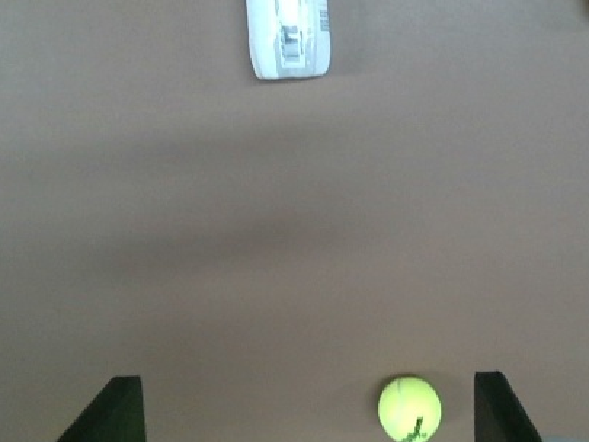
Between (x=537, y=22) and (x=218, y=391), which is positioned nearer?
(x=537, y=22)

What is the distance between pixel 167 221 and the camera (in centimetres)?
61.6

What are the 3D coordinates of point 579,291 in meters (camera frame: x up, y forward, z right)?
(-0.078, 0.598, 0.313)

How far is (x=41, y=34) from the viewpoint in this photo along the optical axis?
568mm

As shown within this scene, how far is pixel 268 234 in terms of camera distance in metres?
0.610

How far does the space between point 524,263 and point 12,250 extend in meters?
0.556

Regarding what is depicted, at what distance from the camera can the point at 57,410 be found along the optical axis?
702 millimetres

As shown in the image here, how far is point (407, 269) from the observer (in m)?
0.608

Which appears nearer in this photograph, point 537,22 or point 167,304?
point 537,22

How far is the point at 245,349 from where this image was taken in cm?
65.5

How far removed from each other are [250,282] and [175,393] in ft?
0.547

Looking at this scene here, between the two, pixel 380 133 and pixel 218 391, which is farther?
pixel 218 391

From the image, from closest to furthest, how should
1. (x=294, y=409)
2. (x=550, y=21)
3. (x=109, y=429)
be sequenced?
1. (x=109, y=429)
2. (x=550, y=21)
3. (x=294, y=409)

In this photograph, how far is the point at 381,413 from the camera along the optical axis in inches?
24.75

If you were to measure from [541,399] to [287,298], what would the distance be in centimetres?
31.7

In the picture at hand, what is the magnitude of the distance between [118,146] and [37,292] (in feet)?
0.646

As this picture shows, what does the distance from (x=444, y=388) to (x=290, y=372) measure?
178 millimetres

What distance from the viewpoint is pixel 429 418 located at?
23.83 inches

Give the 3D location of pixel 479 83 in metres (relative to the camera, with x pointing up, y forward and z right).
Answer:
(0.137, 0.540, 0.185)

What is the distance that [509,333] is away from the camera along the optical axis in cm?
62.0

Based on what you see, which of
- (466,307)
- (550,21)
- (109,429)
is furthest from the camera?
(466,307)

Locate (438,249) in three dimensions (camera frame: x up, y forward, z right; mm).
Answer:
(-30, 597, 155)

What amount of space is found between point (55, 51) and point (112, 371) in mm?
359
